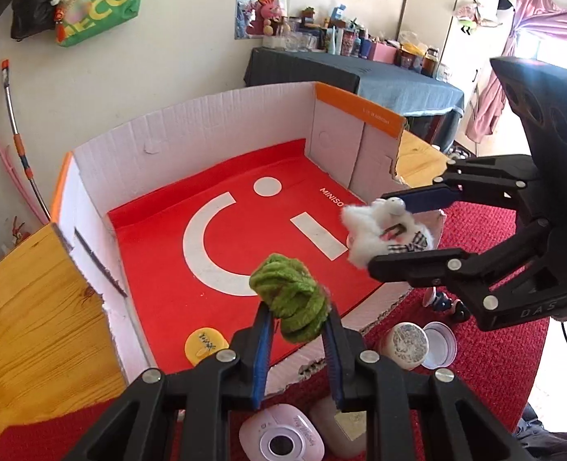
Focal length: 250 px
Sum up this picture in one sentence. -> Two black robot grippers handle soft, fuzzy items over an open cardboard box on a table in a room.
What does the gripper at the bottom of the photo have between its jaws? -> A green fuzzy scrunchie
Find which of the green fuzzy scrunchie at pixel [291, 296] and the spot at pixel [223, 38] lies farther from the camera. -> the spot at pixel [223, 38]
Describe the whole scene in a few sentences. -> An open cardboard box with a red inside sits on a wooden table partly covered by a red cloth, with small items in and around it. Black robot grippers reach in from the bottom and the right, each with a soft, fuzzy item at its jaws. Behind them are a pale wall and another table with a dark cloth and many bottles and small things on it.
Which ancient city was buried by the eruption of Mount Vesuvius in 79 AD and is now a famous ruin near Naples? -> Pompeii
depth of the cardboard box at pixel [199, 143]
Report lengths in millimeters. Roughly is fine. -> 240 mm
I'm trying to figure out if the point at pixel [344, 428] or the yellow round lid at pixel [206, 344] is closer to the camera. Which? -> the point at pixel [344, 428]
